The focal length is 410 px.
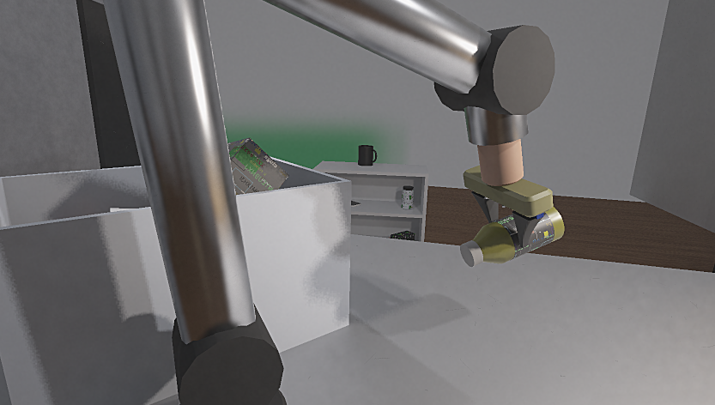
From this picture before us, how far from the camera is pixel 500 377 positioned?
1.645 ft

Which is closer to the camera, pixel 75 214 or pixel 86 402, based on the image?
pixel 86 402

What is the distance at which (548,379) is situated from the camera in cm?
50.0

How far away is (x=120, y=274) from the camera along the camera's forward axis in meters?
0.399

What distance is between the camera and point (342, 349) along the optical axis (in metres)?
0.549

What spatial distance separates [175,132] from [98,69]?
0.416 metres

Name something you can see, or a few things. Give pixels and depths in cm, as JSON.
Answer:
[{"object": "bottle", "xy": [506, 240], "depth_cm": 48.4}]

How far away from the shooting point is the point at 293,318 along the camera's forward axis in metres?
0.541

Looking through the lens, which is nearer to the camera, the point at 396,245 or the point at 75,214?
the point at 75,214

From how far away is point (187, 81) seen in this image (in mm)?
279

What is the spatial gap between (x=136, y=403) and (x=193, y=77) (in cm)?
36.2

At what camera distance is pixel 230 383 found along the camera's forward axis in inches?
13.17

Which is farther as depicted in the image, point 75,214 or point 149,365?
point 75,214

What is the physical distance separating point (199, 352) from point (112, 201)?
0.390 meters

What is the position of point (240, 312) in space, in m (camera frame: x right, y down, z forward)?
(-0.099, 0.093, 0.343)

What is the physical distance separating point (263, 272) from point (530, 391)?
0.348m

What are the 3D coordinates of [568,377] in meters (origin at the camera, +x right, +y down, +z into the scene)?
(0.263, 0.218, 0.506)

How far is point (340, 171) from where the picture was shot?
6.975 feet
